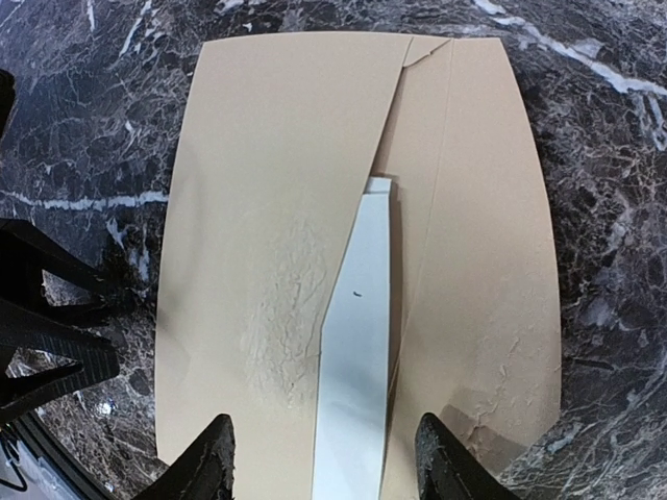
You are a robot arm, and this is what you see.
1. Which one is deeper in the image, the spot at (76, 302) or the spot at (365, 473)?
The spot at (76, 302).
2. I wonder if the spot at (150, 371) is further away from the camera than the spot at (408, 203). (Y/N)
Y.
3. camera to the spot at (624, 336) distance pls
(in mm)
Roughly 93 millimetres.
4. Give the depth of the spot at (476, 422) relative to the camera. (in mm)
Roughly 107 millimetres.
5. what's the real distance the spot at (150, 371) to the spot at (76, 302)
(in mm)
Roughly 74 millimetres.
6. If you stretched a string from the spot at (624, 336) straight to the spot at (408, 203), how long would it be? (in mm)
Roughly 94 millimetres.
